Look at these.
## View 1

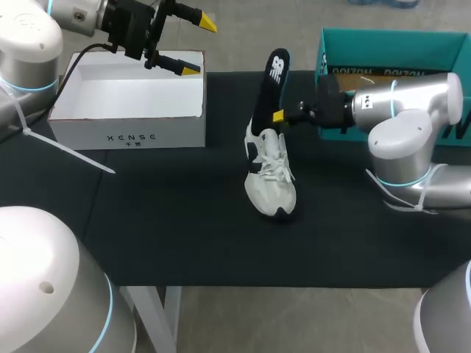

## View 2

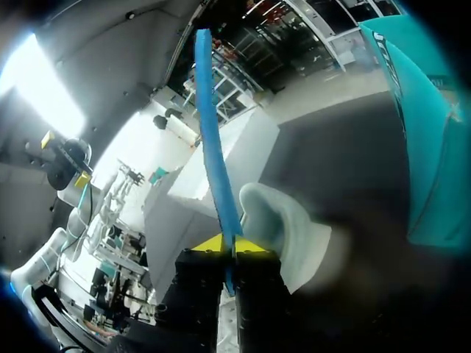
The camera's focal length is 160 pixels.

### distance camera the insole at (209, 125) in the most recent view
The insole at (209, 125) in the most recent view sits about 0.10 meters away.

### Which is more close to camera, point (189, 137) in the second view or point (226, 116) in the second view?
point (226, 116) in the second view

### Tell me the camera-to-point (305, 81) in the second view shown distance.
That's 2.32 meters.

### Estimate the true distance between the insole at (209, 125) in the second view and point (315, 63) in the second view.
Close to 3.95 meters.

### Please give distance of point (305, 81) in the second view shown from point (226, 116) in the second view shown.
My estimate is 2.41 meters.

